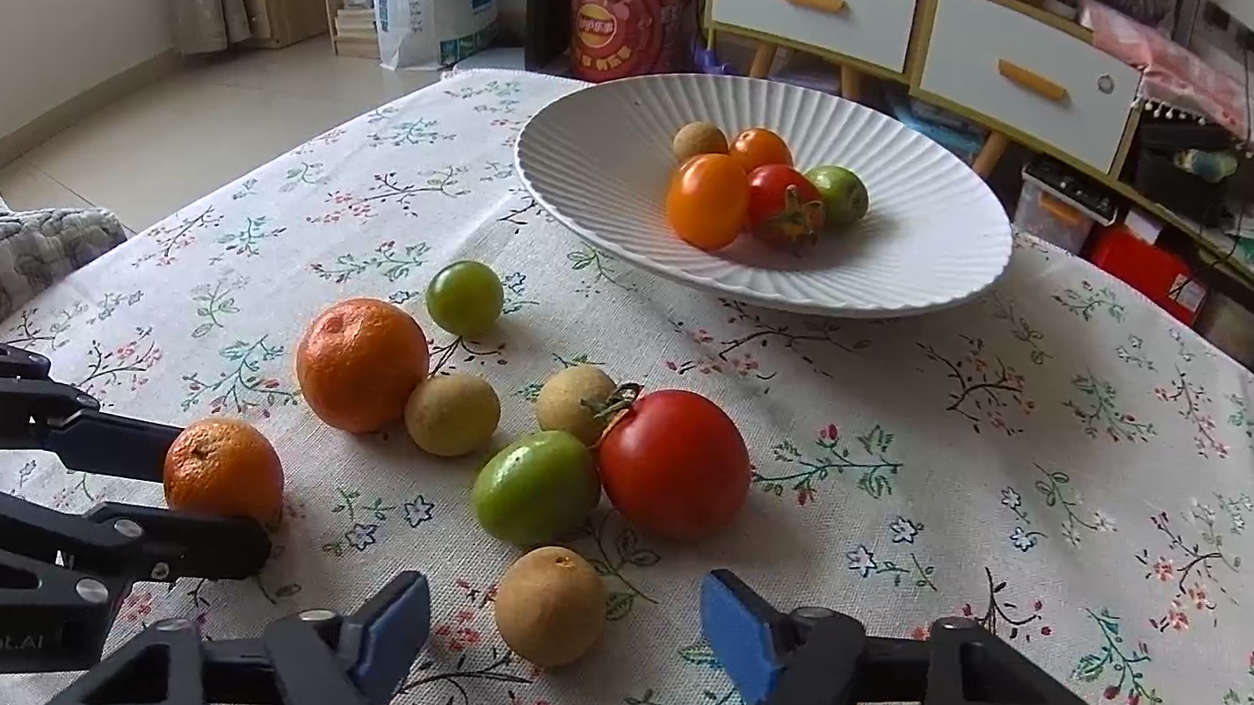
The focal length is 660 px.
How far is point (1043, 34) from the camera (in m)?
0.640
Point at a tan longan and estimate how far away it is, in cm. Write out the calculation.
Location: (550, 606)
Opposite edges: (507, 646), (594, 568)
Span in the image = sqrt((594 - 507)^2 + (646 - 568)^2) = 117 px
Real span: about 2.6 cm
Distance = focal length * real span / span in the image = 660 * 2.6 / 117 = 14.7 cm
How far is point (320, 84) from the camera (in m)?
1.384
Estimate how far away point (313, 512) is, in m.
0.180
